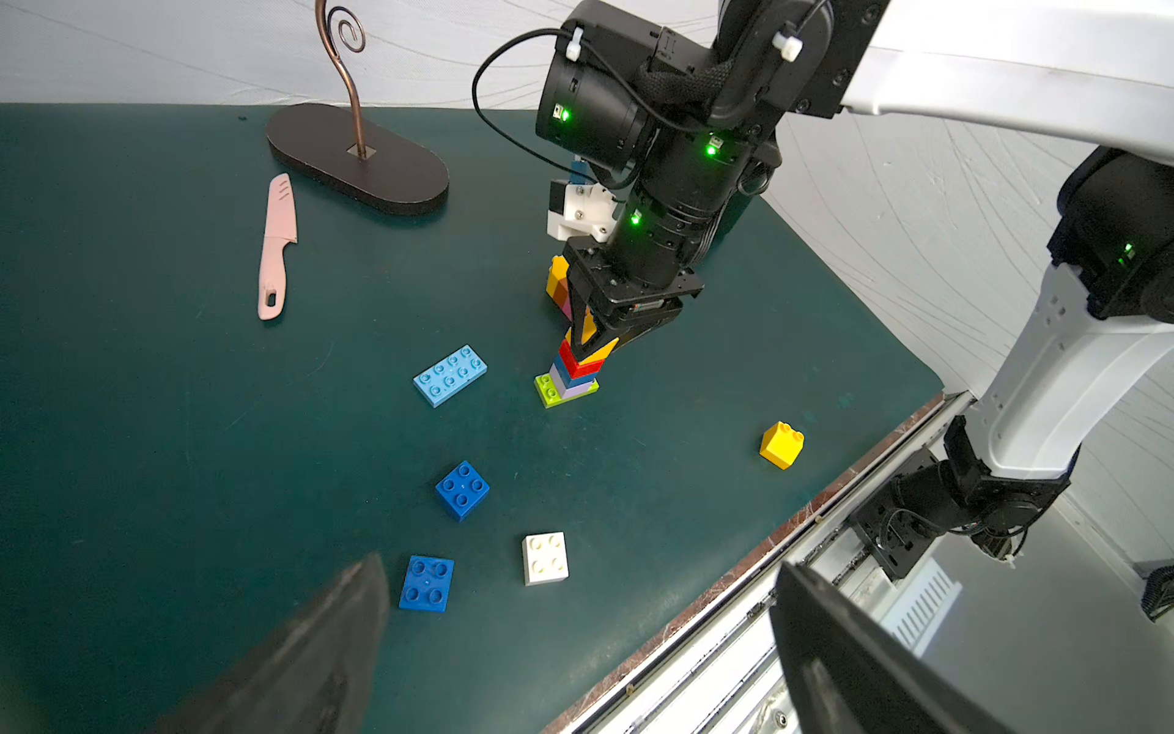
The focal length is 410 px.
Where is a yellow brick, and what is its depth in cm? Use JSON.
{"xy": [780, 449], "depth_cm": 44.8}
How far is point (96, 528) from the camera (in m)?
0.273
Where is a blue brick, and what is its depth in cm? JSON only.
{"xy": [442, 380], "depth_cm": 39.1}
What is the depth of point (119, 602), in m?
0.258
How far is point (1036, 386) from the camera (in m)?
0.323
